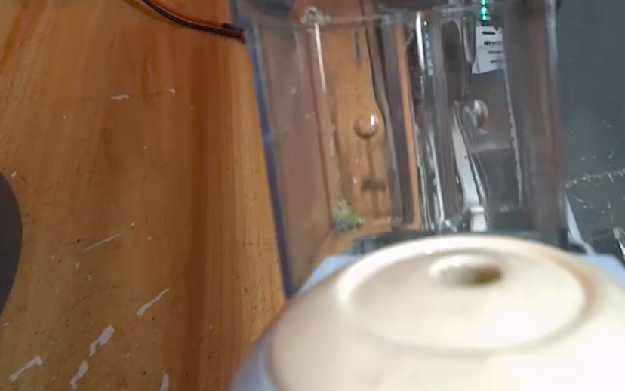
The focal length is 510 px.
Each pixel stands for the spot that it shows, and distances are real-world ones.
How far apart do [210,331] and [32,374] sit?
0.087 m

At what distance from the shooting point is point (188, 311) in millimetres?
349

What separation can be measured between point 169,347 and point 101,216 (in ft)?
0.309

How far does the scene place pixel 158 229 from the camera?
374mm

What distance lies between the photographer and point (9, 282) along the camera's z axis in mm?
364

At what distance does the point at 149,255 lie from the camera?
0.366 metres

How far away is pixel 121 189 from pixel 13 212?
54mm

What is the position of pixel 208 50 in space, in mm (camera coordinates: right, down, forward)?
(-77, -110, 434)

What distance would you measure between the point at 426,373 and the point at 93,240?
34.4 centimetres

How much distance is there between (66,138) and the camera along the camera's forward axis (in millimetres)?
408

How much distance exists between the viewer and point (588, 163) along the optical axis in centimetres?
36.1

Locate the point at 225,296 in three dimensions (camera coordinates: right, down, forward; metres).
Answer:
(-0.046, 0.054, 0.351)

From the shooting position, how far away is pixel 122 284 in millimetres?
361

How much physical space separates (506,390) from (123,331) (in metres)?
0.320

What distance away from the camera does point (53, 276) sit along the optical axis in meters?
0.367

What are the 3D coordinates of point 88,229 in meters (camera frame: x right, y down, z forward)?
(-0.129, 0.015, 0.378)

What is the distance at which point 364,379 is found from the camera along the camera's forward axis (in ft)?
0.204
